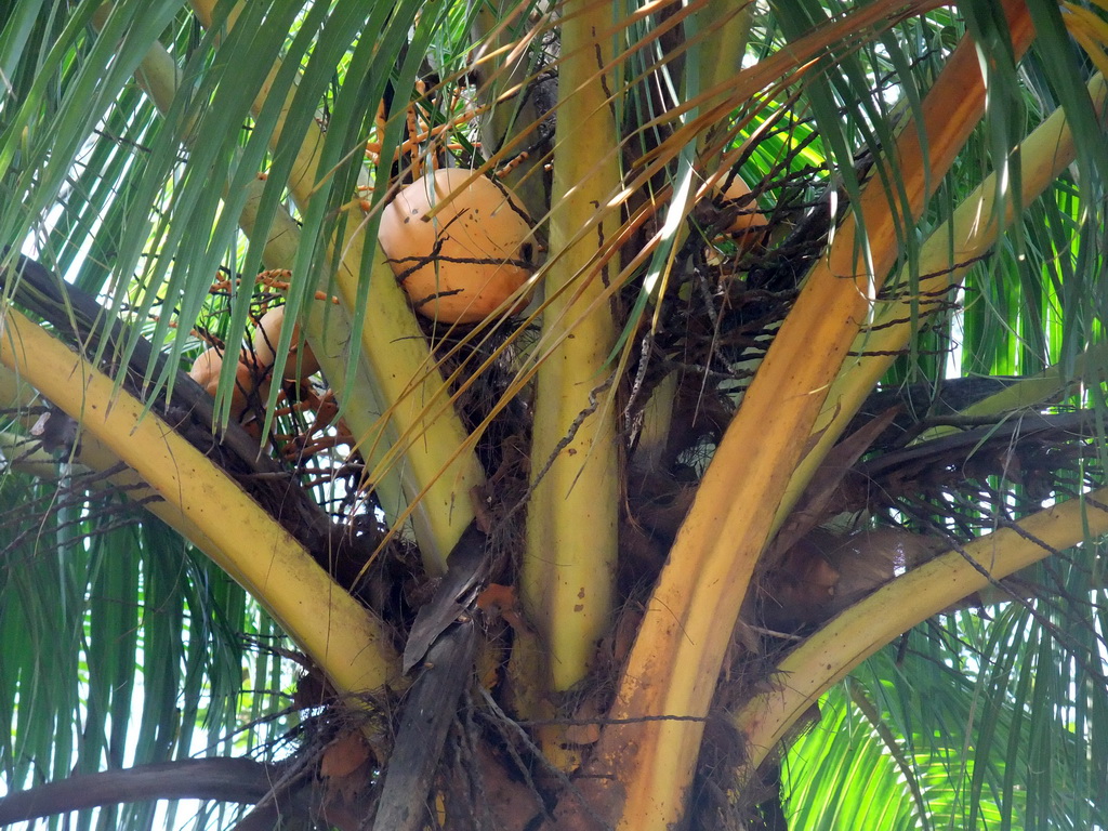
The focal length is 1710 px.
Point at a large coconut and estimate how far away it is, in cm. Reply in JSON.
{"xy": [458, 247], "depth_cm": 205.9}
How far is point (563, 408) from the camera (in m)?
1.967
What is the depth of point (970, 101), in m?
1.691
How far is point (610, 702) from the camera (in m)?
2.018
